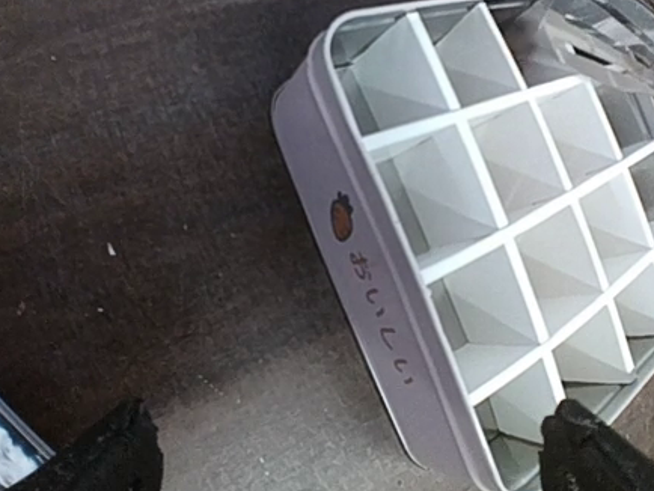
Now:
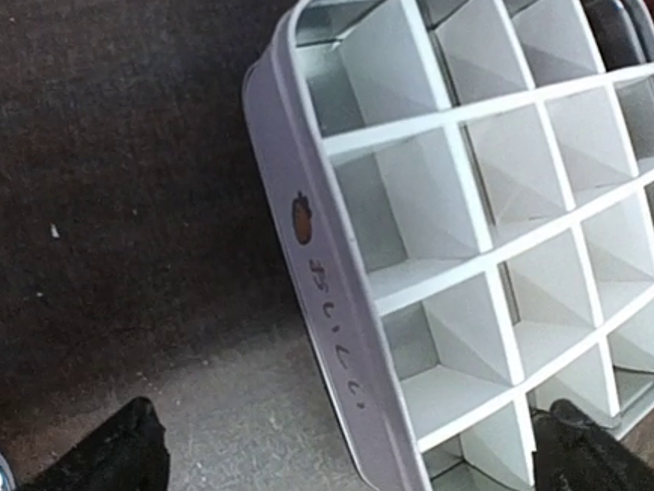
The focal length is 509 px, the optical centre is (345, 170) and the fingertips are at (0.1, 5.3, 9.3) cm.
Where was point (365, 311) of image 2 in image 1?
[412, 284]
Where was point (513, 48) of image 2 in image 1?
[504, 56]
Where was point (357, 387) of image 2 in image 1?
[404, 364]
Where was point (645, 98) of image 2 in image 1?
[620, 93]
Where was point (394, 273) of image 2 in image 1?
[422, 258]
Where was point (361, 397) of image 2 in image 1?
[409, 373]
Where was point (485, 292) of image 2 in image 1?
[506, 263]
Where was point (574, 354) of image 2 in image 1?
[588, 315]
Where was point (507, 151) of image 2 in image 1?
[507, 145]
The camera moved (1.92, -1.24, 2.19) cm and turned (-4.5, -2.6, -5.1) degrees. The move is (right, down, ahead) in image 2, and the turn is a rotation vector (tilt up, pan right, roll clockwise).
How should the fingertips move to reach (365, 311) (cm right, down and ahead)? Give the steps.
Match in image 1: (412, 284)
Lens distortion: small
With the camera's turn undone = (412, 284) rotated by (4.5, 2.6, 5.1) degrees = (426, 250)
Parallax in x = 426 - 365 = 61 px
Pixels from centre = 426 - 345 = 81 px
Depth = (focal length * move right - pixels from centre * move ahead) / parallax = (509 * 1.92 - 81 * 2.19) / 61 = (977.28 - 177.39) / 61 = 799.89 / 61 = 13.1 cm
Right of the camera = (x - centre x) * depth / focal length = (365 - 345) * 13.1 / 509 = 0.5 cm
Down from the camera = (y - centre y) * depth / focal length = (311 - 170) * 13.1 / 509 = 3.6 cm
Offset = (right, down, depth) - fingertips = (0.5, 3.6, 13.1) - (0.1, 5.3, 9.3) = (0.4, -1.7, 3.8) cm
Between the fingers? no
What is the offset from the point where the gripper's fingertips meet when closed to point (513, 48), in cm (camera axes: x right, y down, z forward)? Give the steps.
Match in image 1: (504, 56)
Lens distortion: small
With the camera's turn undone = (504, 56) rotated by (4.5, 2.6, 5.1) degrees = (545, 27)
Parallax in x = 545 - 513 = 32 px
Pixels from centre = 545 - 345 = 200 px
Depth = (focal length * move right - pixels from centre * move ahead) / parallax = (509 * 1.92 - 200 * 2.19) / 32 = (977.28 - 438) / 32 = 539.28 / 32 = 16.9 cm
Right of the camera ≈ 5.8 cm
Down from the camera ≈ -4.2 cm
Offset = (right, down, depth) - fingertips = (5.8, -4.2, 16.9) - (0.1, 5.3, 9.3) = (5.7, -9.5, 7.6) cm
Between the fingers? no
